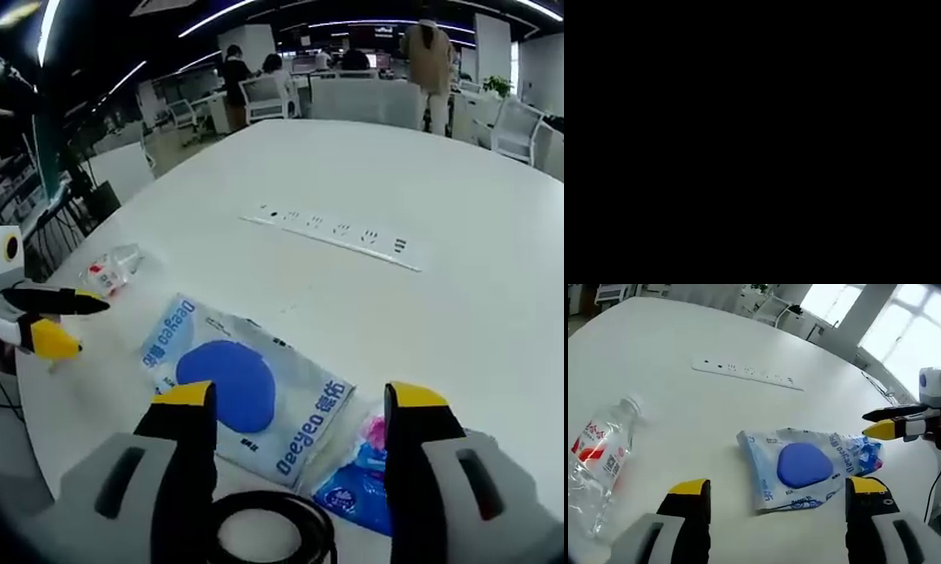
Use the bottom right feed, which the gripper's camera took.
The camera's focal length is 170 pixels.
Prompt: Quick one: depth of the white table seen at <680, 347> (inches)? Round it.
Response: 13 in

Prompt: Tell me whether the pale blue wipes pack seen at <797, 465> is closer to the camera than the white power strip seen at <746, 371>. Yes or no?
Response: yes

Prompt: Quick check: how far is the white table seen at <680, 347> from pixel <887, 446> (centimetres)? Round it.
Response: 69 cm

